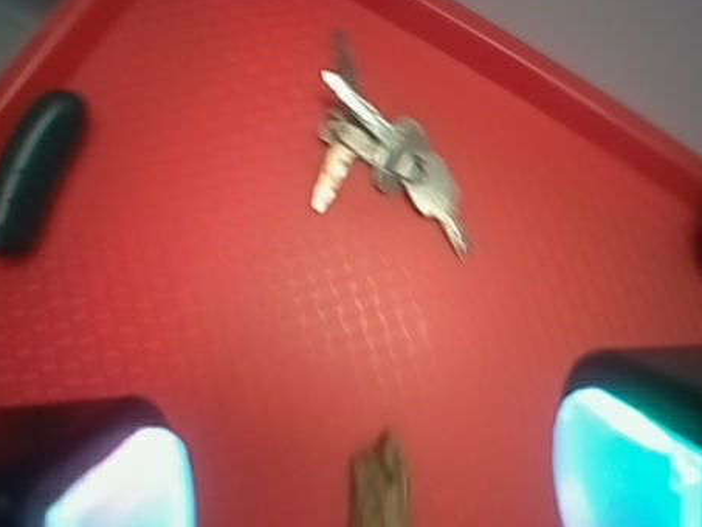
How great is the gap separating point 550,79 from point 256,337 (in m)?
0.187

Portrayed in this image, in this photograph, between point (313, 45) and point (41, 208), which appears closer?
point (41, 208)

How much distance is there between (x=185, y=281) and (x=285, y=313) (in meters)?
0.044

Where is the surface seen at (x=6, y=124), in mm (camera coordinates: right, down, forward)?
(-144, -58, 211)

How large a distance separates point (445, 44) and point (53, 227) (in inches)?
7.85

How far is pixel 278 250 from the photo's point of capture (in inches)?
8.79

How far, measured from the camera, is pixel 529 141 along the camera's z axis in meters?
0.253

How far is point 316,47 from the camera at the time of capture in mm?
245

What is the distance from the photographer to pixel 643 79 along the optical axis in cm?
23.3

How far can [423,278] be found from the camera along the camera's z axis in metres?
0.231

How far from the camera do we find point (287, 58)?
0.794 feet

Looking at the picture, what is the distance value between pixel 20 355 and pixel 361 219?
0.148 meters

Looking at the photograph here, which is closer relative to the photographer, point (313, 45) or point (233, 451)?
point (233, 451)

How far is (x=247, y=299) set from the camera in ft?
0.712

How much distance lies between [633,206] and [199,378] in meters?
0.226

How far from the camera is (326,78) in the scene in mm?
240

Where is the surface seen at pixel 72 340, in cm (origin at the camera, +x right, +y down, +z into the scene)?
(-11.0, 3.0, 20.4)

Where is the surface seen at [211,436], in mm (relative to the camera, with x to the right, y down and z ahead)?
(-55, 68, 204)

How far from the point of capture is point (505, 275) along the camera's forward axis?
237 millimetres

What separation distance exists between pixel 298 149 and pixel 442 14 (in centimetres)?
9.8
